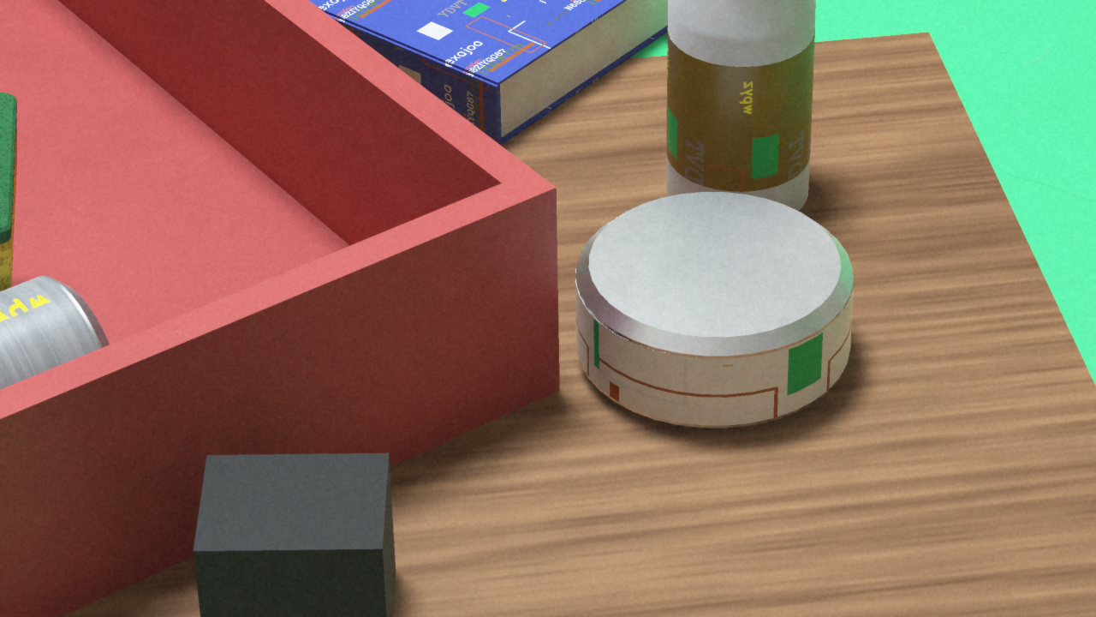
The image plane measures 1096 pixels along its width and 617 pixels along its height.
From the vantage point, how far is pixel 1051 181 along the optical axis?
1.050m

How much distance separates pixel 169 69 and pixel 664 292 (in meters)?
0.236

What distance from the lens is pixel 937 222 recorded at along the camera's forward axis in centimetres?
103.0

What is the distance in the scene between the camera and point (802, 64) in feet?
3.288

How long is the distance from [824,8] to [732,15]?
16.5 cm

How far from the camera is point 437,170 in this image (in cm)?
94.9

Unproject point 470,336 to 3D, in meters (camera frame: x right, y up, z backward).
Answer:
(-0.023, -0.008, -0.924)

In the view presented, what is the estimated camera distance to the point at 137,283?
3.294 feet

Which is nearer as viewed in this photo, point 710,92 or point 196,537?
point 196,537

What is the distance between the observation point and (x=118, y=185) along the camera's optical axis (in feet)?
3.445

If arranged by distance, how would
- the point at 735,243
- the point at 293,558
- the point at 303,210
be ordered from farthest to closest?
1. the point at 303,210
2. the point at 735,243
3. the point at 293,558

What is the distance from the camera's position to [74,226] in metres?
1.031

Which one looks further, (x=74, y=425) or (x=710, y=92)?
(x=710, y=92)

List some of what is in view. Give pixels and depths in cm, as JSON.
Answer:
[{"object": "block", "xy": [295, 536], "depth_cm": 83.9}]

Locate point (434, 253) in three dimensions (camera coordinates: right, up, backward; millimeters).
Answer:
(-33, 16, -899)

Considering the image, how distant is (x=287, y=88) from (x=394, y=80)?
0.063m

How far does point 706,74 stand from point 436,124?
10.1cm

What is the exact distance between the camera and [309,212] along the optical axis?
1035mm
